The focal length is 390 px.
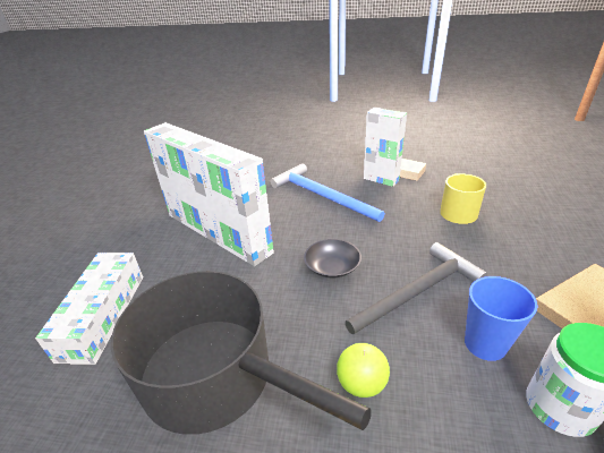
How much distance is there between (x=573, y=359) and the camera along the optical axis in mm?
432

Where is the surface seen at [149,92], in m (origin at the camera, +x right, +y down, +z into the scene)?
(-0.699, -0.612, 1.808)

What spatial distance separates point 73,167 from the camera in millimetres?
1202

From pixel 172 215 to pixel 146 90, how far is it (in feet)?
3.820

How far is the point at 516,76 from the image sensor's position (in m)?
1.707

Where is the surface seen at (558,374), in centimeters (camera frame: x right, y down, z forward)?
(29.9, 17.3, 45.3)

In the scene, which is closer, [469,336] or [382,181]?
[469,336]

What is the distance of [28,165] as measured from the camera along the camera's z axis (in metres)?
1.226

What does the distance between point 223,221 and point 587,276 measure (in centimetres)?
66.4

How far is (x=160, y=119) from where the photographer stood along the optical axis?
1506 mm

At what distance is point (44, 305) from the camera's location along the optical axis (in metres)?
0.721

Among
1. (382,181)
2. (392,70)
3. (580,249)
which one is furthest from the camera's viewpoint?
(392,70)

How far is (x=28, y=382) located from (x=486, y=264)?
2.645 feet

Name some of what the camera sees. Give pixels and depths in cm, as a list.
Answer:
- mug (462, 202): 83.3 cm
- pot (201, 343): 62.5 cm
- box (597, 301): 63.1 cm
- bowl (332, 257): 78.4 cm

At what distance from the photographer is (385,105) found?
149.6 cm

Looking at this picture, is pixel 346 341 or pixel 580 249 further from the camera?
pixel 580 249

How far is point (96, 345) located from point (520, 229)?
0.841 meters

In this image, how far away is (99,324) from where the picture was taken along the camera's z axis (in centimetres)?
61.9
